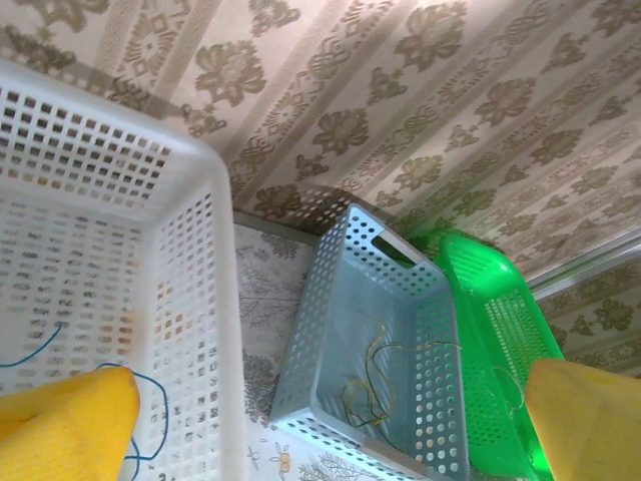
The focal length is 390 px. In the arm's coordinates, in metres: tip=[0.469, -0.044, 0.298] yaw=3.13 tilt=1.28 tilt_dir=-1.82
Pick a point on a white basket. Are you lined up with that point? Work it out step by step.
White basket: at (116, 230)
Going straight down, the gripper lands: below the image
Error right in the image ≈ -0.056 m
Error up in the image ≈ 0.225 m
Image right, in the arm's axes = (cos(yaw), sin(yaw)) = (cos(3.13), sin(3.13)) = (-1.000, 0.012)
Image up, in the arm's axes = (-sin(yaw), cos(yaw)) = (-0.012, -1.000)
Move = error right × image right + error up × image up = -0.056 × (-1.000, 0.012) + 0.225 × (-0.012, -1.000) = (0.053, -0.226) m
Goal = tip + move = (0.469, -0.044) + (0.053, -0.226) = (0.522, -0.270) m
Distance to move = √(0.053² + (-0.226)²) = 0.232 m
Lined up (within 0.02 m)? 0.232 ≥ 0.02, so no
